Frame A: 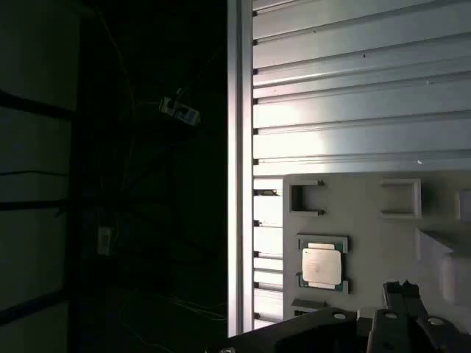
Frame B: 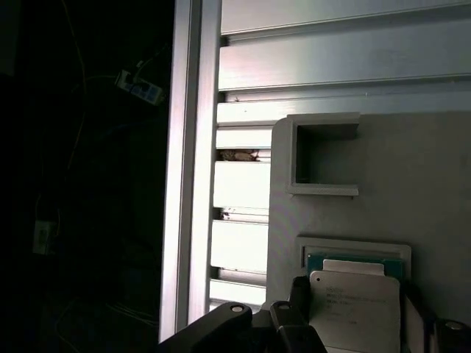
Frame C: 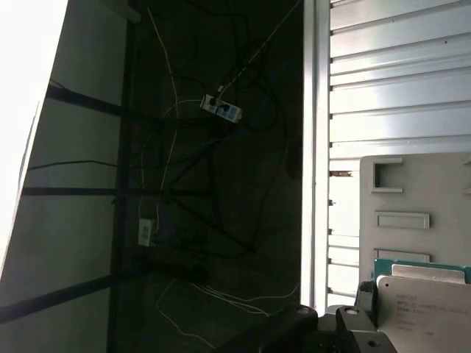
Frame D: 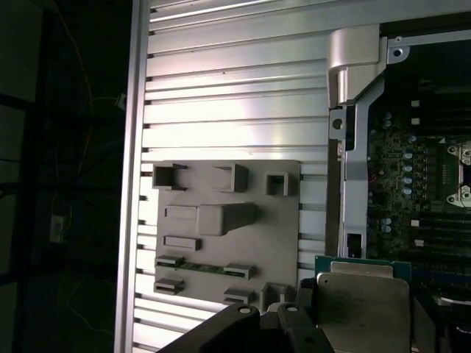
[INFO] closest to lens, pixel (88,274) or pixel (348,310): pixel (348,310)
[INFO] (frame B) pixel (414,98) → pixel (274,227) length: 0.3 feet
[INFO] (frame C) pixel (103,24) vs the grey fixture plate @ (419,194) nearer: the grey fixture plate @ (419,194)
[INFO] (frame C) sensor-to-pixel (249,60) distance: 4.0 feet
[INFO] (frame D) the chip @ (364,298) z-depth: 0.5 feet
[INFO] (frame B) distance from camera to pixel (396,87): 0.5 feet
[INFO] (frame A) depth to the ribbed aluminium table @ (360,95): 1.0 feet
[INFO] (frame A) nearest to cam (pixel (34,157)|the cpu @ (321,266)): the cpu @ (321,266)
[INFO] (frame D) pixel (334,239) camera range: 1.1 feet
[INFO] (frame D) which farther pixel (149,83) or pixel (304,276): pixel (149,83)
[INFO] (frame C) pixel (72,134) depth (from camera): 4.5 feet
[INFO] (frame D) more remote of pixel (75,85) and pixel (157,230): pixel (75,85)
